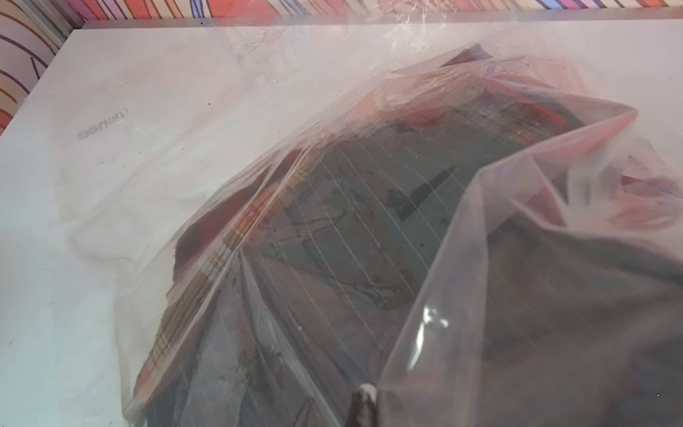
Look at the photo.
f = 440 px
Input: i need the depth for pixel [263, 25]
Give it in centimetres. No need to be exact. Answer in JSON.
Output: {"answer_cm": 52}
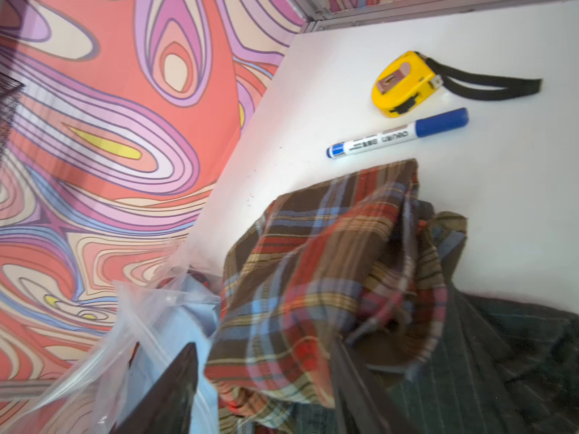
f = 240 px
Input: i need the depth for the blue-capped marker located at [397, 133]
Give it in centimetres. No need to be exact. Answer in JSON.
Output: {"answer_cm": 26}
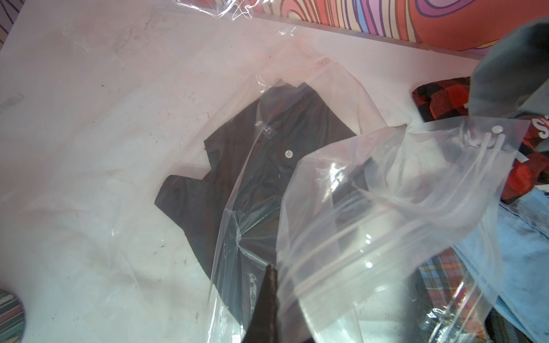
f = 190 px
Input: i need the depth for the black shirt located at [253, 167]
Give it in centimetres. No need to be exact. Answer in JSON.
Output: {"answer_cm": 29}
